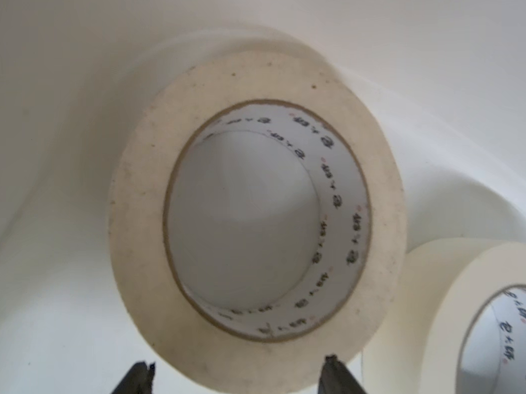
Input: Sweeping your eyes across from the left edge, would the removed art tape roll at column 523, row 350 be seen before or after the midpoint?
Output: after
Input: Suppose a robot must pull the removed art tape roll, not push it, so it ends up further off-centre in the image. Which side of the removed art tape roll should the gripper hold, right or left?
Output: right
